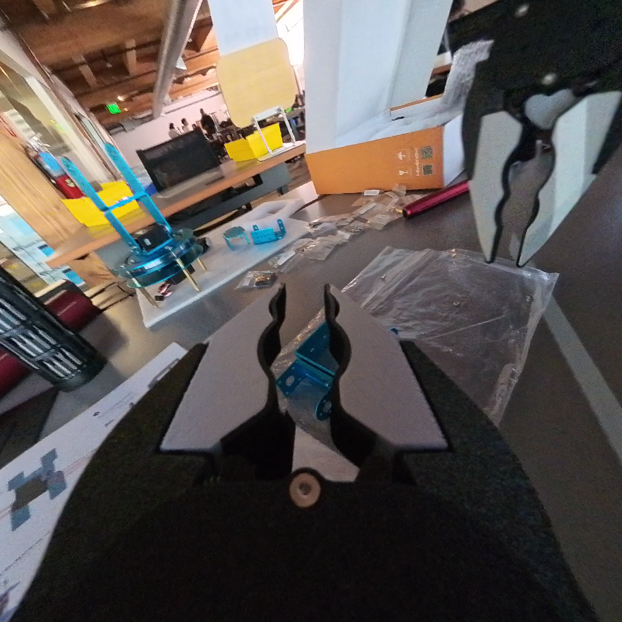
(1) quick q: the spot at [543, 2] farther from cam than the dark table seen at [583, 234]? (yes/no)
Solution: No
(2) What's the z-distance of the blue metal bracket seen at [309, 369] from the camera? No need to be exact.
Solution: 8 in
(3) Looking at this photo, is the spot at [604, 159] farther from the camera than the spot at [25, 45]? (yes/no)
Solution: No
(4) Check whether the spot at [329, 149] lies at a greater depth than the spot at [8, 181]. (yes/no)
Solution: No
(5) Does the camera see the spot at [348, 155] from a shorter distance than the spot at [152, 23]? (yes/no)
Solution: Yes
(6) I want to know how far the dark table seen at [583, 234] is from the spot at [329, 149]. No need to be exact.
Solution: 17 in
